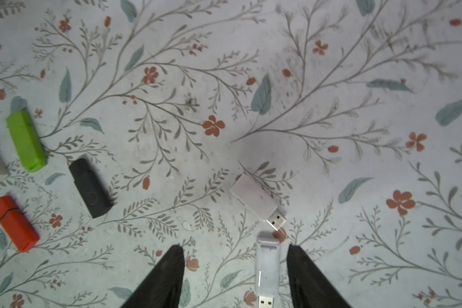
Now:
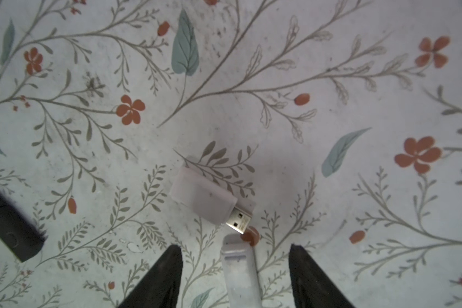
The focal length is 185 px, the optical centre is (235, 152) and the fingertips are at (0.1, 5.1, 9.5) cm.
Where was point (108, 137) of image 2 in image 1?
[191, 140]
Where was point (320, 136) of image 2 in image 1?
[341, 175]
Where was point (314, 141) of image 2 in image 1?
[336, 177]
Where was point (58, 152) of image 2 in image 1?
[148, 141]
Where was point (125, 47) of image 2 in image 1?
[221, 85]
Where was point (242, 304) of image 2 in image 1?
[266, 284]
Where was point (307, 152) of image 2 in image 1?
[330, 184]
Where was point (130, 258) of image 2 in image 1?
[181, 233]
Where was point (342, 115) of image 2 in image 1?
[357, 165]
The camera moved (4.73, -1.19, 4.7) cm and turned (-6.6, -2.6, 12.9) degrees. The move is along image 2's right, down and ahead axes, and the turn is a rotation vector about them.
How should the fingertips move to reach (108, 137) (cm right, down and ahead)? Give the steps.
Match in image 1: (191, 140)
Lens distortion: small
Corrected for the turn = (191, 140) rotated by (6.6, 2.6, -12.9) degrees = (195, 128)
Parallax in x = 195 - 108 = 87 px
Pixels from centre = 195 - 235 = -40 px
Depth = (focal length · move right - pixels from centre · move ahead) / parallax = (185 · 4.73 - (-40) · 4.7) / 87 = (875.05 - (-188)) / 87 = 1063.05 / 87 = 12.2 cm
Right of the camera = (x - centre x) · depth / focal length = (108 - 235) · 12.2 / 185 = -8.4 cm
Down from the camera = (y - centre y) · depth / focal length = (137 - 152) · 12.2 / 185 = -1.0 cm
Offset = (right, down, depth) - fingertips = (-8.4, -1.0, 12.2) - (0.1, 5.1, 9.5) = (-8.5, -6.1, 2.7) cm
Between the fingers? no
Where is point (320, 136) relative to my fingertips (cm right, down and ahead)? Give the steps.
Match in image 1: (341, 175)
Lens distortion: small
Corrected for the turn = (341, 175) rotated by (6.6, 2.6, -12.9) degrees = (353, 128)
Parallax in x = 353 - 320 = 33 px
Pixels from centre = 353 - 235 = 118 px
Depth = (focal length · move right - pixels from centre · move ahead) / parallax = (185 · 4.73 - 118 · 4.7) / 33 = (875.05 - 554.6) / 33 = 320.45 / 33 = 9.7 cm
Right of the camera = (x - centre x) · depth / focal length = (320 - 235) · 9.7 / 185 = 4.5 cm
Down from the camera = (y - centre y) · depth / focal length = (136 - 152) · 9.7 / 185 = -0.8 cm
Offset = (right, down, depth) - fingertips = (4.5, -0.8, 9.7) - (0.1, 5.1, 9.5) = (4.4, -5.9, 0.2) cm
Between the fingers? no
